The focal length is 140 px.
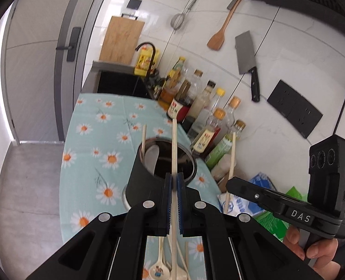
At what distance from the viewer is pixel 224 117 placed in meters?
0.45

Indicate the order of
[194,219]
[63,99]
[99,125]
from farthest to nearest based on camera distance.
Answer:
[63,99] → [99,125] → [194,219]

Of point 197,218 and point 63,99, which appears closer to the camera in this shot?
point 197,218

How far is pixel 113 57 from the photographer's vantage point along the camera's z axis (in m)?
0.87

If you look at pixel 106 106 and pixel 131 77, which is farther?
pixel 131 77

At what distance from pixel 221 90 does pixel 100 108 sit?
0.48 meters

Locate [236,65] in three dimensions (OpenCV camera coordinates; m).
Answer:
(0.246, -0.289, 0.454)

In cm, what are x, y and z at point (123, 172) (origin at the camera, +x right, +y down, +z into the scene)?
(-13.3, 8.8, 36.2)

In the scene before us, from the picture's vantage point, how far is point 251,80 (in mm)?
410

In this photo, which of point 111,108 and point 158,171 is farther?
point 111,108

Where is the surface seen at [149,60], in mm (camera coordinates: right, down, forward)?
(-175, -599, 941)

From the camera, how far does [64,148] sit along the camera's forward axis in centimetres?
32.5

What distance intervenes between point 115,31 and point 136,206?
1.10 metres

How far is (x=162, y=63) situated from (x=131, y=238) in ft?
3.75

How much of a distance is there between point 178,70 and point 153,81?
352 millimetres

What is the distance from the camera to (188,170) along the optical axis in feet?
0.85

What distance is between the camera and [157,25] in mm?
813

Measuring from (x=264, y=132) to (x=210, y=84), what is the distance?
269 mm

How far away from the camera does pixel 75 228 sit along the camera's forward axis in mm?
201

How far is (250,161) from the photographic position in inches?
16.52

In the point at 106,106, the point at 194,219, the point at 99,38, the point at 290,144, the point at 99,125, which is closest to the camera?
the point at 194,219

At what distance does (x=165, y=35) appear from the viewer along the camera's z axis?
0.89 m

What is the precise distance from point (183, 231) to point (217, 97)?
1.613ft
